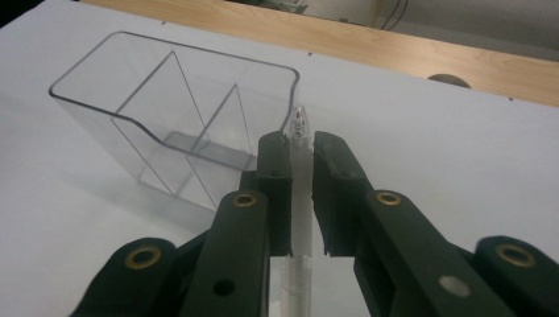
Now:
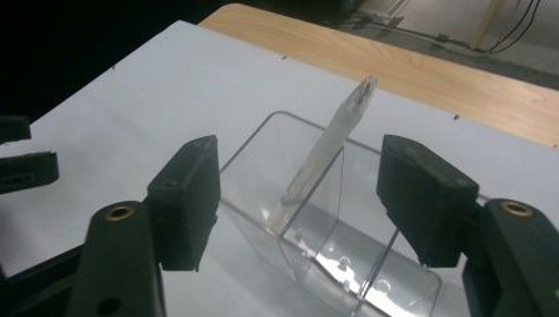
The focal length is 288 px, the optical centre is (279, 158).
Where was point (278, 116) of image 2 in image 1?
[119, 35]
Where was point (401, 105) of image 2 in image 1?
[266, 49]
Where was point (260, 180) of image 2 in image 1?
[112, 95]
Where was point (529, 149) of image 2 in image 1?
[362, 69]
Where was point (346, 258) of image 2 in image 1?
hidden
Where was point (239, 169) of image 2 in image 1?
[81, 78]
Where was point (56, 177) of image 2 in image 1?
out of view
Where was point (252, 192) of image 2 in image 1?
[104, 105]
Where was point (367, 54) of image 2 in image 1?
[243, 16]
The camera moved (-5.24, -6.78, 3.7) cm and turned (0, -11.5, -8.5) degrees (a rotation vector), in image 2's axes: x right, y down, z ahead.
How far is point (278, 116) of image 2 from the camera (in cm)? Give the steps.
Match in image 1: (119, 35)
Lens distortion: small
Corrected for the turn = (119, 35) rotated by (0, 11.5, 8.5) degrees = (205, 28)
Disparity in y = 28 − 116 = -88 px
Pixels from centre = 28 − 158 = -130 px
Depth = (focal length × move down − pixels from centre × move ahead) / disparity = (288 × (-6.78) − (-130) × 3.7) / (-88) = (-1952.64 − (-481)) / (-88) = -1471.64 / (-88) = 16.7 cm
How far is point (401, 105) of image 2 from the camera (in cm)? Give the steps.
Match in image 1: (266, 49)
Lens distortion: small
Corrected for the turn = (266, 49) rotated by (0, 11.5, 8.5) degrees = (341, 51)
Disparity in x = 341 − 401 = -60 px
Pixels from centre = 341 − 279 = 62 px
Depth = (focal length × move right − pixels from centre × move ahead) / disparity = (288 × (-5.24) − 62 × 3.7) / (-60) = (-1509.12 − 229.4) / (-60) = -1738.52 / (-60) = 29.0 cm
